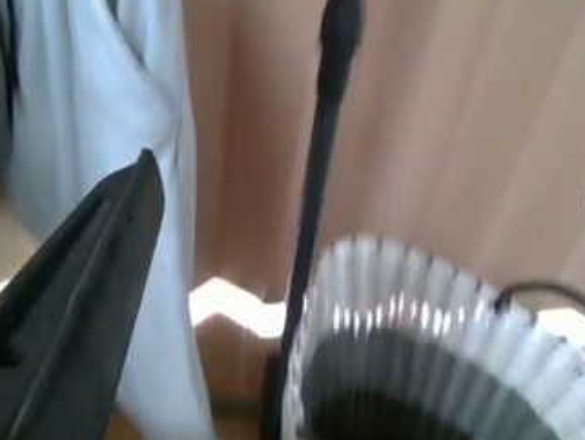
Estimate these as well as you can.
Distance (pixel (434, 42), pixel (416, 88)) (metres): 0.072
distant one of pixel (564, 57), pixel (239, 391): pixel (239, 391)
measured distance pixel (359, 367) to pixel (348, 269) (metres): 0.197
